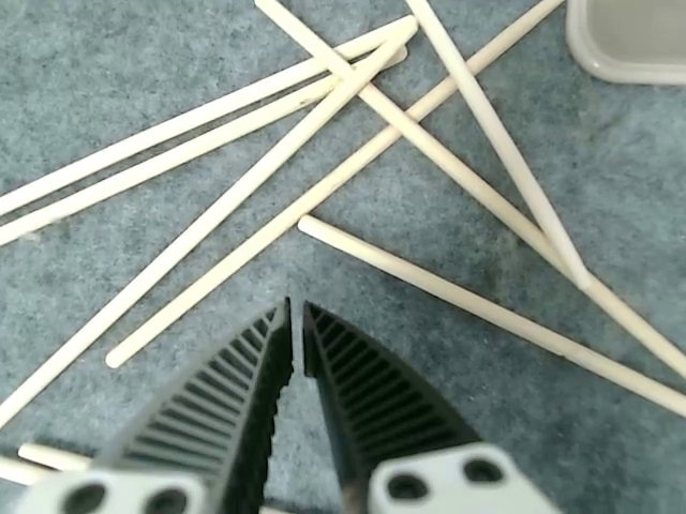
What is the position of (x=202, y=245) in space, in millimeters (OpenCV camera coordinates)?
(-47, -4, 162)

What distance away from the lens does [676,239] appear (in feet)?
0.51

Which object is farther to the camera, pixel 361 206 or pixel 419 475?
pixel 361 206

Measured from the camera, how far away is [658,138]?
158 mm

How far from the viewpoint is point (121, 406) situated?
0.16 meters

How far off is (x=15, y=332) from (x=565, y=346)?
0.18m

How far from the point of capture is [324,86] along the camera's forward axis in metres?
0.16

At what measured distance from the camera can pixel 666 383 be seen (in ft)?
0.49

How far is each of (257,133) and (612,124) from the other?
117 millimetres

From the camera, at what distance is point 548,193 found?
15.8 cm

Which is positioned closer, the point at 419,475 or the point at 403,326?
the point at 419,475

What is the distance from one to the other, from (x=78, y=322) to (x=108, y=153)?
0.06 m

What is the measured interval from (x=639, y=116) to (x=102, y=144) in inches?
7.11

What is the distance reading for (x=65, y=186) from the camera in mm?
166

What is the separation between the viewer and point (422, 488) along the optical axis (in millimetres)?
71

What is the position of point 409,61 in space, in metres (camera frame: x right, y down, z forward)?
(0.023, -0.067, 0.165)

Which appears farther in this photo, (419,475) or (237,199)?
(237,199)
